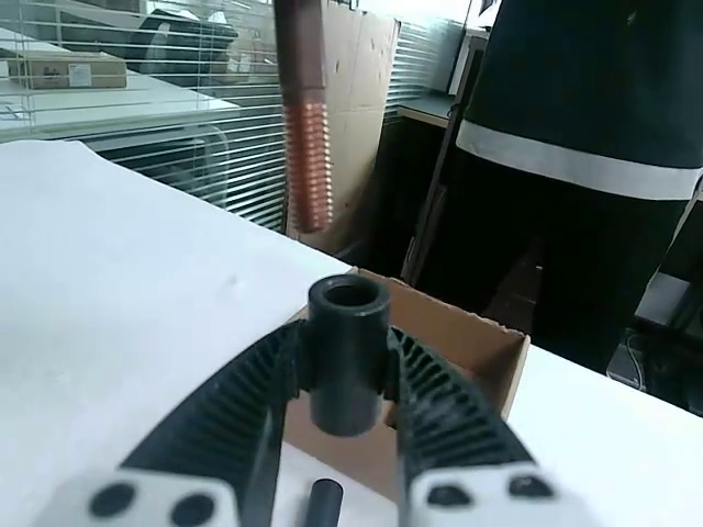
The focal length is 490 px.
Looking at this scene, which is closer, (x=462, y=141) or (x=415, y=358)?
(x=415, y=358)

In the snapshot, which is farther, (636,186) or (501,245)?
(501,245)

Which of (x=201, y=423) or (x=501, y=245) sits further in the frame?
(x=501, y=245)

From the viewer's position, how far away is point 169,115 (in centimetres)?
92.5

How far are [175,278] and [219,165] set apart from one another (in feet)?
2.14

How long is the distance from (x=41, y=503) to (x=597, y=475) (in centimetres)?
33.2

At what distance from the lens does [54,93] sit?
864 mm

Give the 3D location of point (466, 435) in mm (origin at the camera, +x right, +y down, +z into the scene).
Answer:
(19, 32, 92)

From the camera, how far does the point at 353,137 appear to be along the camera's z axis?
1.30 meters

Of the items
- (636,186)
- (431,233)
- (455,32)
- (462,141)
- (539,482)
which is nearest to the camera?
(539,482)

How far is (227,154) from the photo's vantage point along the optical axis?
3.446ft

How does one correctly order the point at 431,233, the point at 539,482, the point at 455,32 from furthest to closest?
the point at 455,32
the point at 431,233
the point at 539,482

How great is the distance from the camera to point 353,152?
4.344 ft

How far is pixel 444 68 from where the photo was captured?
1.74m

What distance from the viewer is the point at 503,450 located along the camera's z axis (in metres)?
0.09

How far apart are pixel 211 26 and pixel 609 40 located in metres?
0.68

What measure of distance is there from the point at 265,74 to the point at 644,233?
0.77m

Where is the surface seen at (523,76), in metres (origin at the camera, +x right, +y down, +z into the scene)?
(0.243, -0.282, 0.747)

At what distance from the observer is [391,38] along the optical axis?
4.207ft

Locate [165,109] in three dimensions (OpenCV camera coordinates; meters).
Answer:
(-0.369, -0.290, 0.934)

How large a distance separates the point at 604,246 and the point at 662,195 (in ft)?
0.37

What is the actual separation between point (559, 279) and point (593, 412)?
0.54m

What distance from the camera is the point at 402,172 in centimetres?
167.5
